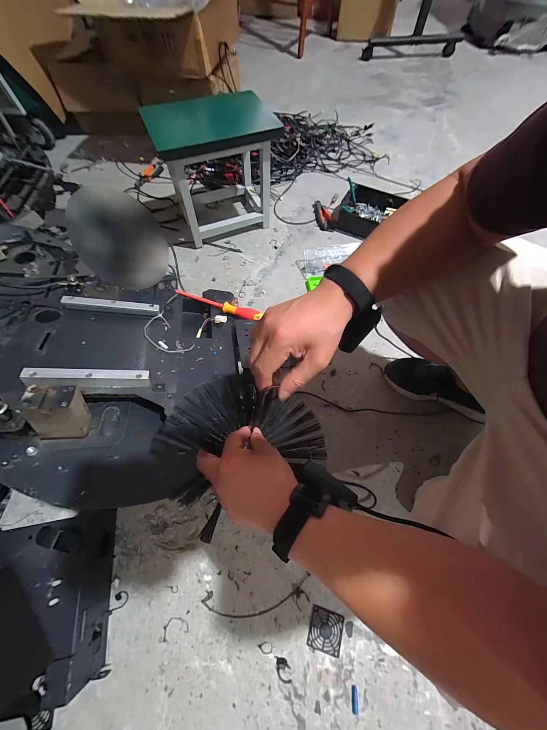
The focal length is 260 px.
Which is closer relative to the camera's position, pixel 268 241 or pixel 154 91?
pixel 268 241

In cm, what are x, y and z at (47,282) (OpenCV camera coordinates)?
(-56.3, -20.4, 64.2)

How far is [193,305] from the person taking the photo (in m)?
0.681

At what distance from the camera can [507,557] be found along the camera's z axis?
0.245 metres

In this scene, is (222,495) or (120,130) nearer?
(222,495)

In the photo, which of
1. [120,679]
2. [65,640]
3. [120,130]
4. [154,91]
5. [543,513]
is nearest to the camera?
[543,513]

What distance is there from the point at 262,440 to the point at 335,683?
0.489 meters

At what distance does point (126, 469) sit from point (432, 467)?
64.6 cm

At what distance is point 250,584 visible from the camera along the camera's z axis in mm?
516

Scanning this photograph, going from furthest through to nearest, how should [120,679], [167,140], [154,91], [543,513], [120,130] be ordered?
[120,130] > [154,91] > [167,140] > [120,679] > [543,513]

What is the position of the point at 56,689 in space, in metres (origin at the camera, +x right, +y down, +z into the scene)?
(-0.328, 0.490, 0.390)

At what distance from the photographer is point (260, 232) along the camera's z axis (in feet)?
3.097

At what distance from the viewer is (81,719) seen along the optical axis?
44.7 cm

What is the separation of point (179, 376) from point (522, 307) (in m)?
0.543

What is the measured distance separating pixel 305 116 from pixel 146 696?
1.982 meters

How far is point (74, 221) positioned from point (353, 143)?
47.95 inches

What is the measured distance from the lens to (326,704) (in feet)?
1.465

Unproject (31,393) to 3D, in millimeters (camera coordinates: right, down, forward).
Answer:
(-344, 40, 367)

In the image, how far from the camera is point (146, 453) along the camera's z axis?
1.444ft

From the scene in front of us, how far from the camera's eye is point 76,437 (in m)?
0.421

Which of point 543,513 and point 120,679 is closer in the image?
point 543,513

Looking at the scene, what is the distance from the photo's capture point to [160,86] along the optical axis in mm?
1025

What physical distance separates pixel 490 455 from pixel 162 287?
2.815ft
